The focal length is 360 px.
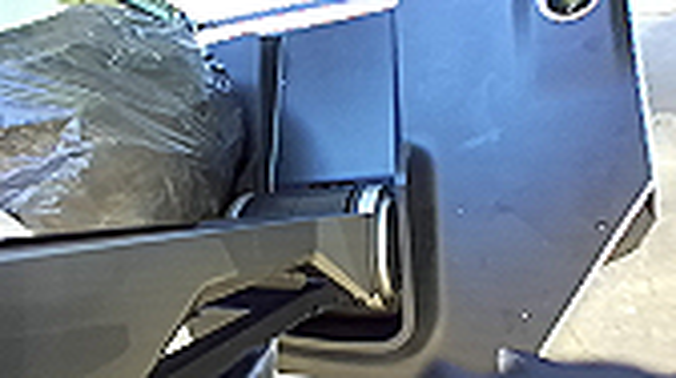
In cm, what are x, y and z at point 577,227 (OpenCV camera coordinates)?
(22.8, 3.7, 34.4)

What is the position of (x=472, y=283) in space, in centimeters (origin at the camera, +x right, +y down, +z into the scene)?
(13.7, 9.6, 36.6)

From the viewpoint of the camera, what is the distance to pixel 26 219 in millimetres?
279

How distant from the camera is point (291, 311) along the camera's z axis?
0.240 metres

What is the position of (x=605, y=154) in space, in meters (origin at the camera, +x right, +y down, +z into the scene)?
(0.254, -0.032, 0.342)

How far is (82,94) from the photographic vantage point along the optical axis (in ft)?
0.970

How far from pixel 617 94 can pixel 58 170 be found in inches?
19.39

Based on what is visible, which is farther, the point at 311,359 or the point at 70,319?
the point at 311,359

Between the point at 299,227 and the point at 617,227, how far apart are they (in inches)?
11.70

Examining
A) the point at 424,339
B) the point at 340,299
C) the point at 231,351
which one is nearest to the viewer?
the point at 231,351

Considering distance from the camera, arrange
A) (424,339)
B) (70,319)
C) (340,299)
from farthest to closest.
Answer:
1. (424,339)
2. (340,299)
3. (70,319)

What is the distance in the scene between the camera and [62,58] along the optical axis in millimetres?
297

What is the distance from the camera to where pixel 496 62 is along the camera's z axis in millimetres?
386

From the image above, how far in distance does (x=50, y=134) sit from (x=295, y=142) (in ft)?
0.940

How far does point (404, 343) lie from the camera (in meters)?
0.362

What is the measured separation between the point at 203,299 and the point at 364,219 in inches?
6.88

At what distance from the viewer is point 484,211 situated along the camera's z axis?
37.2cm

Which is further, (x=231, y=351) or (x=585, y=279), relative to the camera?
(x=585, y=279)

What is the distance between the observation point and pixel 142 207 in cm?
32.3

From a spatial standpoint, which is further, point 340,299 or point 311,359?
point 311,359

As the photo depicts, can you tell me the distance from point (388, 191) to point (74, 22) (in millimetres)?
316

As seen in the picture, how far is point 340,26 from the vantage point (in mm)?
504

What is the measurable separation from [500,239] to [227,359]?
28.8cm
